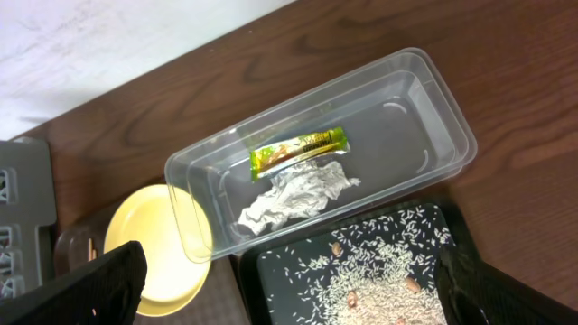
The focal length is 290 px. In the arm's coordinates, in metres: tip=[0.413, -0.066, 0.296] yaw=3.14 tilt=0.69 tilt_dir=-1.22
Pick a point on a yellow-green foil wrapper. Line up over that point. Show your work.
Yellow-green foil wrapper: at (280, 154)
Where the gripper would land: (350, 236)
Offset right in the picture ≈ -0.088 m
Offset up in the picture ≈ 0.107 m
Picture right, in the arm's axes = (cos(yaw), sin(yaw)) = (cos(3.14), sin(3.14)) = (-1.000, 0.002)
Picture up, in the arm's axes = (-sin(yaw), cos(yaw)) = (-0.002, -1.000)
Move = offset right * picture right + offset up * picture up = -0.088 * (-1.000, 0.002) + 0.107 * (-0.002, -1.000) = (0.088, -0.107) m
Goal = tip + move = (0.413, -0.066) + (0.088, -0.107) = (0.501, -0.173) m
Distance to move = sqrt(0.088^2 + (-0.107)^2) = 0.139 m
Lined up to begin with (within 0.02 m)? 0.139 >= 0.02, so no
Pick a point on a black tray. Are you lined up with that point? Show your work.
Black tray: at (440, 208)
Where the gripper would land: (350, 236)
Offset right in the picture ≈ 0.108 m
Offset up in the picture ≈ 0.035 m
Picture right, in the arm's axes = (cos(yaw), sin(yaw)) = (cos(3.14), sin(3.14)) = (-1.000, 0.002)
Picture up, in the arm's axes = (-sin(yaw), cos(yaw)) = (-0.002, -1.000)
Move = offset right * picture right + offset up * picture up = 0.108 * (-1.000, 0.002) + 0.035 * (-0.002, -1.000) = (-0.108, -0.035) m
Goal = tip + move = (0.413, -0.066) + (-0.108, -0.035) = (0.305, -0.101) m
Distance to move = sqrt((-0.108)^2 + (-0.035)^2) = 0.114 m
Lined up (within 0.02 m)? 0.114 >= 0.02, so no
